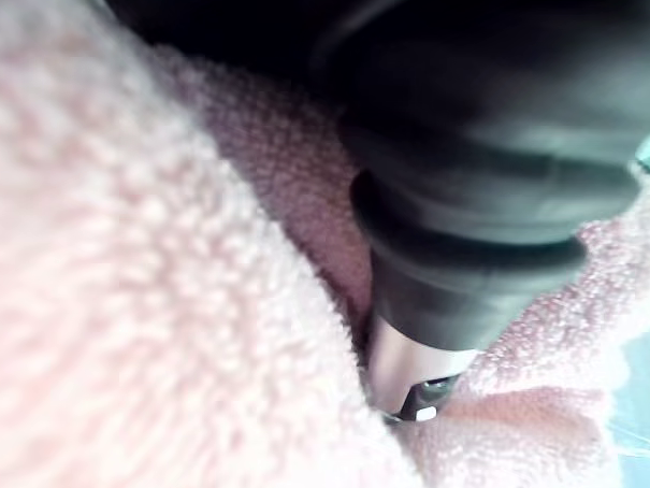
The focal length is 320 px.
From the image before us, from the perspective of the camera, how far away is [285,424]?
61mm

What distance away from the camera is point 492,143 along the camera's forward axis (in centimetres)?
5.4

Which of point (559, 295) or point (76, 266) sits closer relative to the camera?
point (76, 266)

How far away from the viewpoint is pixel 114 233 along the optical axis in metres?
0.049

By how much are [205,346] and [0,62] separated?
48mm

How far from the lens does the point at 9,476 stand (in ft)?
0.119

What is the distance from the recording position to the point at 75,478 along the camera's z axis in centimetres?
4.0

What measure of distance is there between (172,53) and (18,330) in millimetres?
69

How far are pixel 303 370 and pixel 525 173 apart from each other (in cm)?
5.7

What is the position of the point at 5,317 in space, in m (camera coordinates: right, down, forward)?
(-0.039, 0.009, 0.040)

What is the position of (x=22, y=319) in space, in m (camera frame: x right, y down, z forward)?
(-0.038, 0.009, 0.041)

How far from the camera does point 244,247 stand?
64mm

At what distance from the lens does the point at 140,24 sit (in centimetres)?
7.7

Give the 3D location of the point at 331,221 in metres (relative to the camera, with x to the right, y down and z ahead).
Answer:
(0.002, -0.005, 0.081)

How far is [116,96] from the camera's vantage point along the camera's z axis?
0.053 m

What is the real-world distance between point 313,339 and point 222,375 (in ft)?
0.070

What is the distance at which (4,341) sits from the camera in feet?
0.128

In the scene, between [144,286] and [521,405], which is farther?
[521,405]
